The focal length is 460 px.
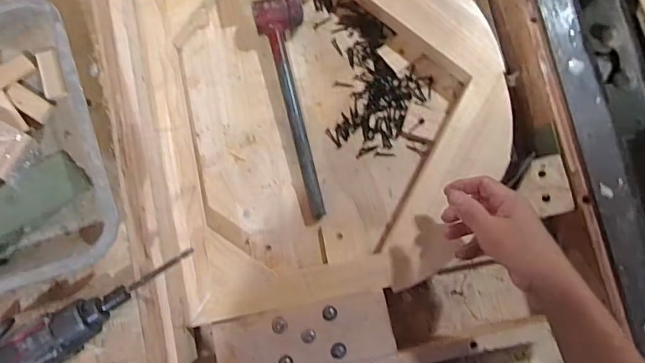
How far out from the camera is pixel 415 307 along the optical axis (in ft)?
2.168

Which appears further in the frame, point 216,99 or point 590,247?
point 216,99

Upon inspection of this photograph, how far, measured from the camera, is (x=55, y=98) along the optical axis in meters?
0.502

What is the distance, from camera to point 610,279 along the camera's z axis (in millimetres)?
579

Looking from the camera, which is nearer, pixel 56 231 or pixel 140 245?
pixel 56 231

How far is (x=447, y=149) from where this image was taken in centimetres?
64.4

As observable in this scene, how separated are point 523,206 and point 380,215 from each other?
0.206 m

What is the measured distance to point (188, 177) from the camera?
623 millimetres

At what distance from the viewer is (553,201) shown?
606 mm

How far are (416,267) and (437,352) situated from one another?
0.112m

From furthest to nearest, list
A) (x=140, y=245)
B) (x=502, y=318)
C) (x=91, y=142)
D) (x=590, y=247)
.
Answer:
(x=502, y=318), (x=590, y=247), (x=140, y=245), (x=91, y=142)

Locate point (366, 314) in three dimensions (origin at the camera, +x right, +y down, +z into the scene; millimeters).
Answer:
(56, 174, 598)

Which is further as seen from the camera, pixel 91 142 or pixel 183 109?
pixel 183 109

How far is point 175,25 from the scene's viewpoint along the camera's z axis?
0.655m

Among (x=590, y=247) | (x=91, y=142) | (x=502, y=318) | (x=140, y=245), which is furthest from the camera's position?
(x=502, y=318)

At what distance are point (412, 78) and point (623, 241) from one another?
0.347m

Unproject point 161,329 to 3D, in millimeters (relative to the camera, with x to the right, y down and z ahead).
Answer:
(-192, 176, 532)

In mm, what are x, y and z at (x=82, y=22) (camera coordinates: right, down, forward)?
(-279, -184, 528)

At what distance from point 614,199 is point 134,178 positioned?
1.953ft

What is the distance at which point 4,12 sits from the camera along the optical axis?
48.5cm

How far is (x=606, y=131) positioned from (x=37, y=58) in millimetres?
696

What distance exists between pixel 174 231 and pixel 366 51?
0.382 m

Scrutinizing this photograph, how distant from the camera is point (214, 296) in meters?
0.595
